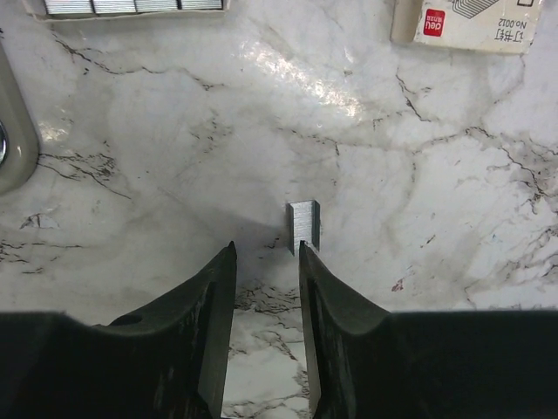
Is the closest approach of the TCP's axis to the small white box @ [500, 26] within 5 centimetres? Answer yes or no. No
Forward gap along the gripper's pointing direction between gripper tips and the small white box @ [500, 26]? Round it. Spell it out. Six centimetres
